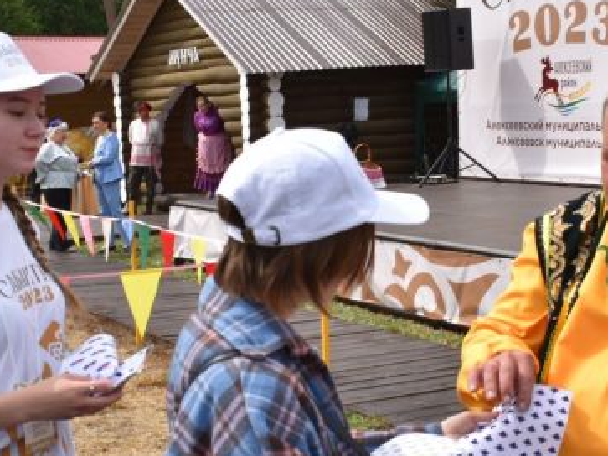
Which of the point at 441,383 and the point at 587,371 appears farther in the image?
the point at 441,383

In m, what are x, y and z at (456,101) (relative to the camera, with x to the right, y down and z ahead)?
(2.45, -2.04, 17.73)

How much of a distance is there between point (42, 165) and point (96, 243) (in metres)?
1.79

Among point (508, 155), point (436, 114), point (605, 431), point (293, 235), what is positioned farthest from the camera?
point (436, 114)

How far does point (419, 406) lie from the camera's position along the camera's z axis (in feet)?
20.9

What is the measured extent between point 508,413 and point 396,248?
289 inches

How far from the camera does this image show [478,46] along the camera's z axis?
1540 centimetres

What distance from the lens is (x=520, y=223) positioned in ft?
32.7

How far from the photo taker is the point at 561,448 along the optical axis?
2.10 m

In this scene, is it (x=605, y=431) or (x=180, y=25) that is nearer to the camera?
(x=605, y=431)

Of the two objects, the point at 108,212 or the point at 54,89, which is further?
the point at 108,212

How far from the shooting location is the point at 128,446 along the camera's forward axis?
238 inches

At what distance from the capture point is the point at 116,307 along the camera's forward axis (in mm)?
10280

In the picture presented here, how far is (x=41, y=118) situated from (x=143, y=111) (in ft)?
46.5

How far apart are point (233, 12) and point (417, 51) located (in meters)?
2.95

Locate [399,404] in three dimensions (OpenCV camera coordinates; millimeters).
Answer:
(556, 1028, 6421)

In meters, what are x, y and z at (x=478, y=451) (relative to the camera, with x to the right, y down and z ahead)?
(0.31, 0.39, 1.94)

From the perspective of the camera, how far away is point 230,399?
150 centimetres

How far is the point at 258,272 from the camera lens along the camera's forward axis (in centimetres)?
162

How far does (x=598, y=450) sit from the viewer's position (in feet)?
6.72

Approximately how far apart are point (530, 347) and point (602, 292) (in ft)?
0.68

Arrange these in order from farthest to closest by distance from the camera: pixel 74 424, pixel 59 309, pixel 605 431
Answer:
pixel 74 424 → pixel 59 309 → pixel 605 431

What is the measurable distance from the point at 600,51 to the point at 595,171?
147cm
